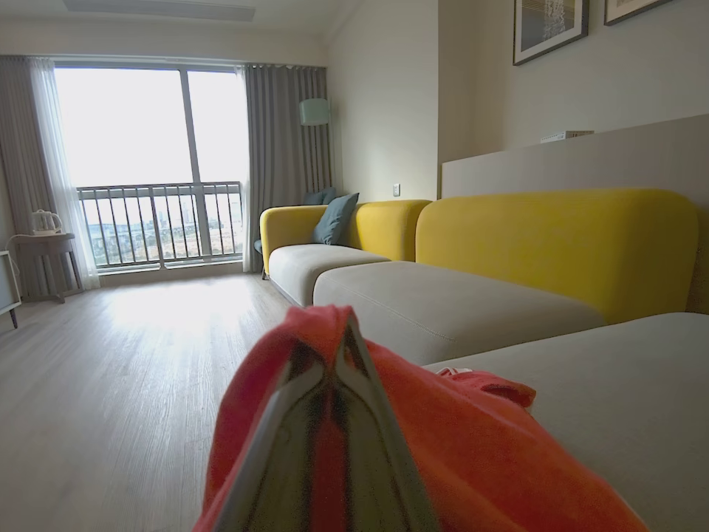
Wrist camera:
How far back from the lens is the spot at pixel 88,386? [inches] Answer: 55.3 inches.
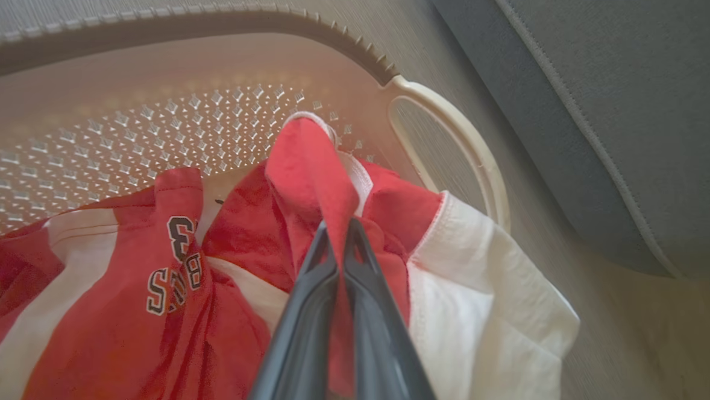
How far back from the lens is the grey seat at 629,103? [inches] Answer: 10.2 inches.
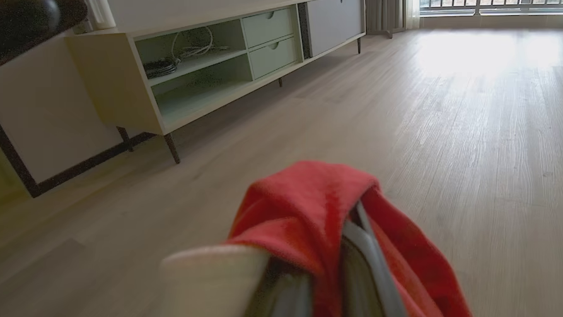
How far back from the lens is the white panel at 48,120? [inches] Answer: 50.8 inches.
